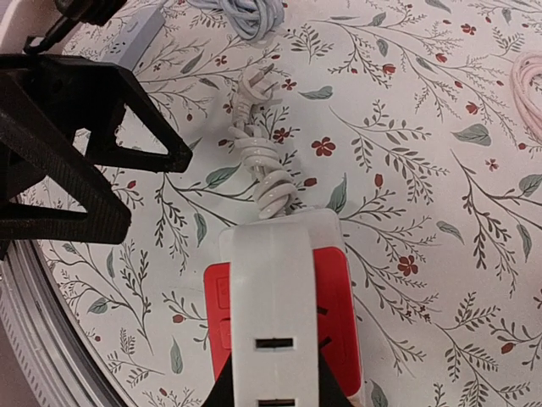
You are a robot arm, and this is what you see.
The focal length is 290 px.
### How far into the scene is the spot at pixel column 465, row 121, counting from the camera? Tell me briefly.
18.5 cm from the camera.

### Of the two, the spot at pixel column 385, row 321 and the spot at pixel column 217, row 235, which one is farther back? Tell me briefly.
The spot at pixel column 217, row 235, by depth.

### Estimate depth: the spot at pixel column 389, row 368. Tell me briefly.
Somewhere near 15.9 cm.

### how far is it the spot at pixel column 217, row 235 to the spot at pixel column 20, row 180
Tell me briefly.
Roughly 14.3 cm.

### How far does the spot at pixel column 75, row 165 lie from the point of view of this shot? Tell me briefly.
It's roughly 7.9 cm from the lens.

### Tell me if the spot at pixel column 20, row 180 is farther away than the spot at pixel column 358, row 153.
No

